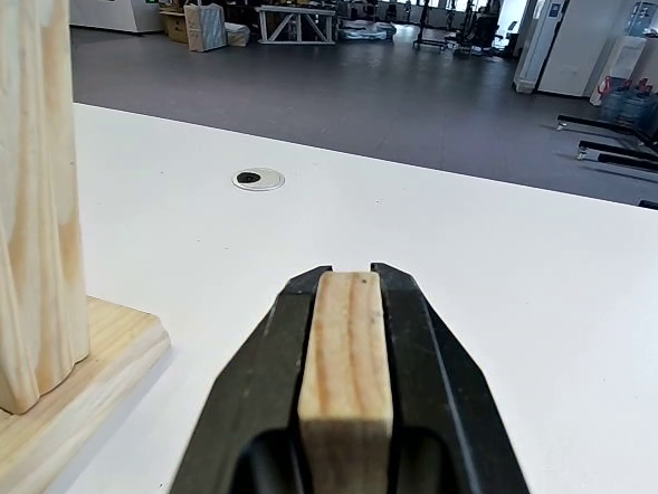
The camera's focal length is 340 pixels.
1. How much distance separates the camera from the spot at pixel x=589, y=345 in cm? Use a full sentence.
The spot at pixel x=589, y=345 appears at a camera distance of 23.0 centimetres.
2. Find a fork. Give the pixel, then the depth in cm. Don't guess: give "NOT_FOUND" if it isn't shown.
NOT_FOUND
